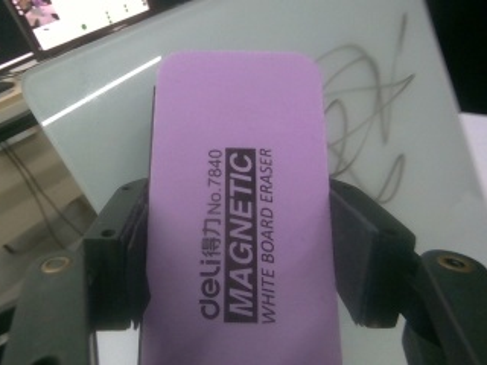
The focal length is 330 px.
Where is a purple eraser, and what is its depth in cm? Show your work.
Location: (241, 309)
Opposite edges: (149, 208), (327, 208)
Size in the image = 327 − 149 = 178 px
Actual size ≈ 4.6 cm
Distance from the camera = focal length × actual size ÷ size in the image = 330 × 4.6 ÷ 178 = 8.5 cm
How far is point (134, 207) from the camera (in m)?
0.08
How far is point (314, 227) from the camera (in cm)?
8.5
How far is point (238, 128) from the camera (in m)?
0.09
